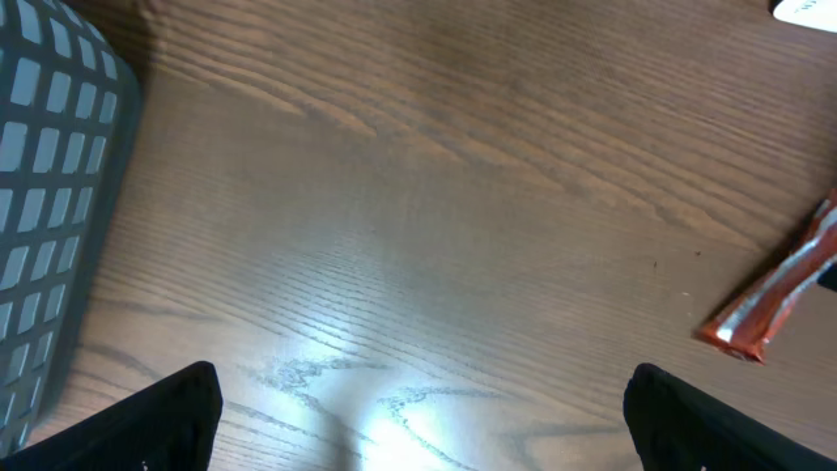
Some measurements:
left/right distance from the fingertips to the red wrapper @ (739,331)
(Unit: inches) Answer: 11 inches right
